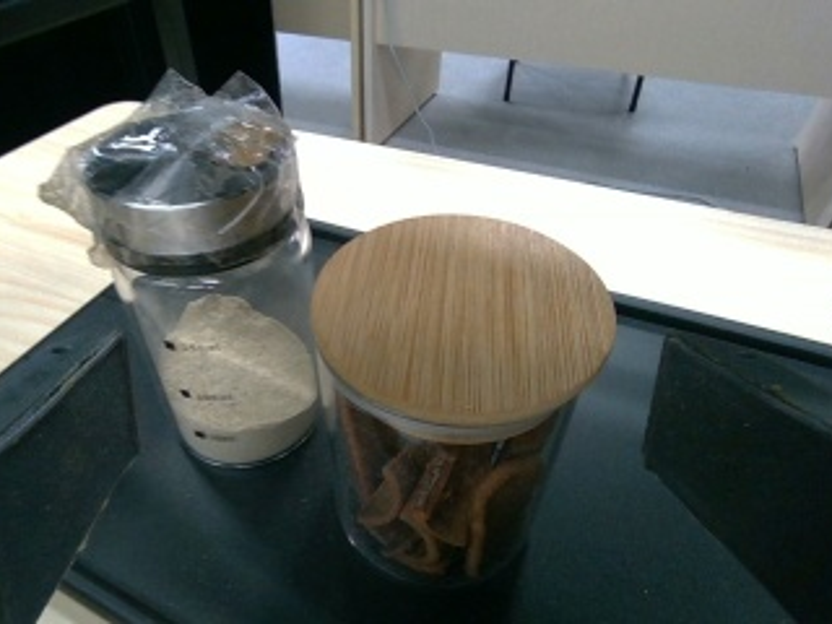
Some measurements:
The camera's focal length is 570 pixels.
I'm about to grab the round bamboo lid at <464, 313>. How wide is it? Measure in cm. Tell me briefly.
The real width of the round bamboo lid at <464, 313> is roughly 6.5 cm.

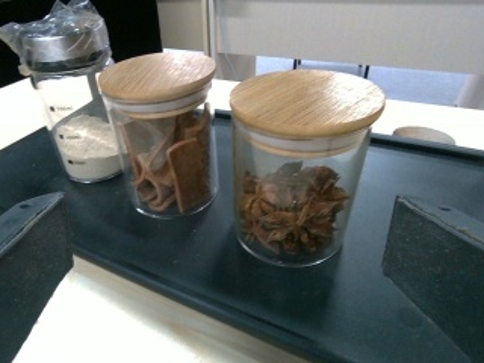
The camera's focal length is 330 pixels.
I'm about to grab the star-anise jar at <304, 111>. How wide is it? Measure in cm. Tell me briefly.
The real width of the star-anise jar at <304, 111> is roughly 6.0 cm.

